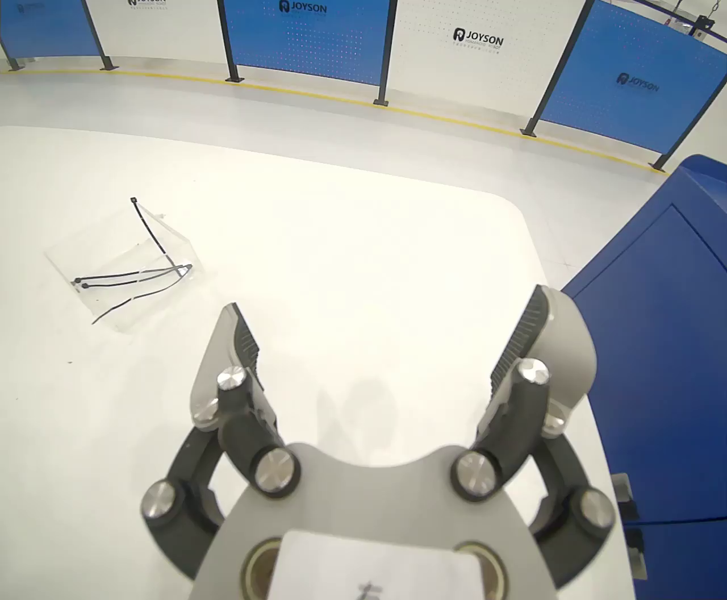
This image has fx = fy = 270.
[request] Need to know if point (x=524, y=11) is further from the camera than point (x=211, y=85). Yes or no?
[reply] No.
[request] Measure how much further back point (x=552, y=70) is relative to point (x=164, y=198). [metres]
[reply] 1.85 m.
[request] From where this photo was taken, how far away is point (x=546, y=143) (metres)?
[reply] 2.51 m.
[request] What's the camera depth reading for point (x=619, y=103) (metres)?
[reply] 2.22 m.
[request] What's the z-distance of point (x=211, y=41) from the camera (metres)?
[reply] 2.36 m.
